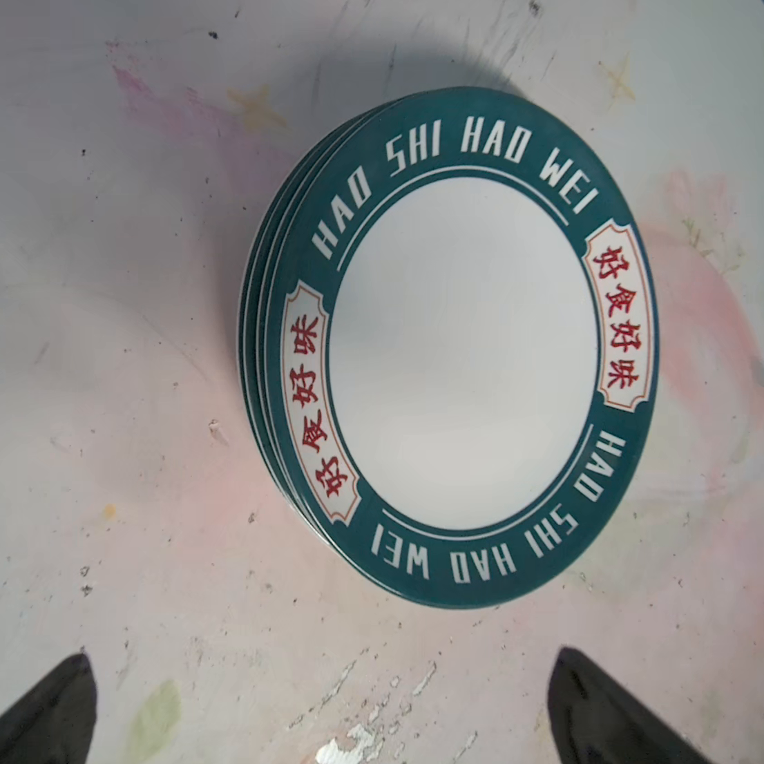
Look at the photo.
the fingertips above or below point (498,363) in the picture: below
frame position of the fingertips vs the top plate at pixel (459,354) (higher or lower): lower
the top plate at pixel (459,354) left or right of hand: right
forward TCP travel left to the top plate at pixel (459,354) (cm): 12.3
